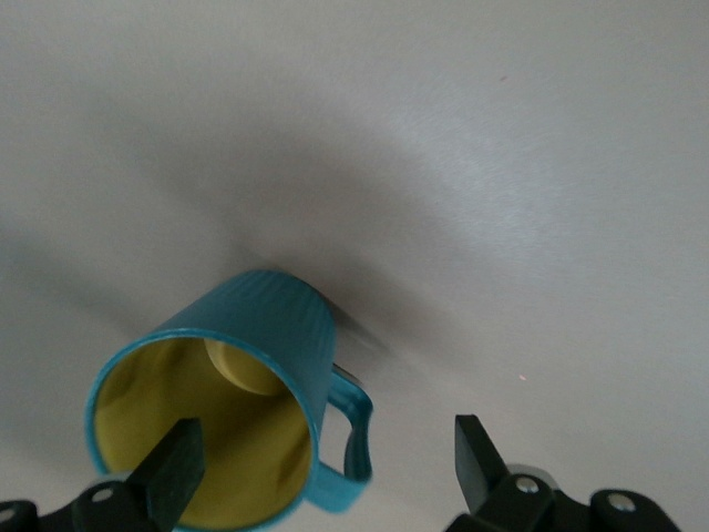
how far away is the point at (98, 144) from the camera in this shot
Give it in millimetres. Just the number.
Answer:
214
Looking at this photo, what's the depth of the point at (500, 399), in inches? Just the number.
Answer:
9.2
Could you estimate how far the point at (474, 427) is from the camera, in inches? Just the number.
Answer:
5.4
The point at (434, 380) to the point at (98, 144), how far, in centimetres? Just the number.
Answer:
21.3
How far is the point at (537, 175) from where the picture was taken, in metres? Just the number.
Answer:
0.206
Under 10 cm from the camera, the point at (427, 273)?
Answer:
Nope.
